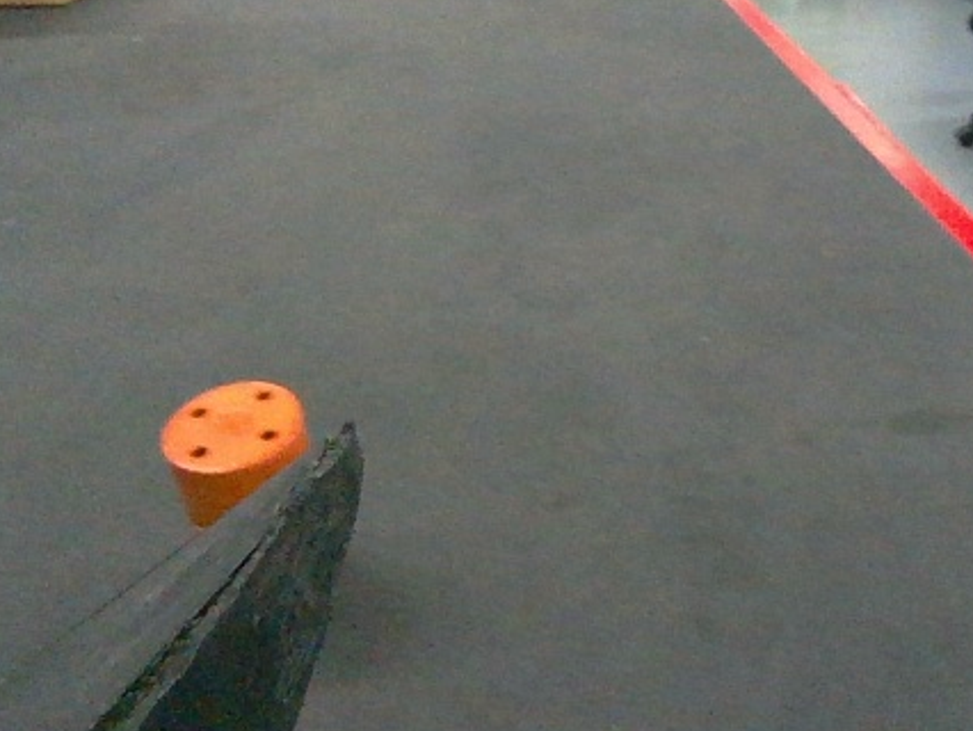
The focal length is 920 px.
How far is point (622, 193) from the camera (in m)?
0.664
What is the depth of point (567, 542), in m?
0.379
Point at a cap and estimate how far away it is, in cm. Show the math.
Position in the image: (238, 448)
Edge pixels: (177, 479), (294, 391)
Span in the image = sqrt((294 - 177)^2 + (479 - 391)^2) = 146 px
Actual span ≈ 4.8 cm
Depth = focal length * actual span / span in the image = 920 * 4.8 / 146 = 30.2 cm
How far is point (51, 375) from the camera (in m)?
0.466
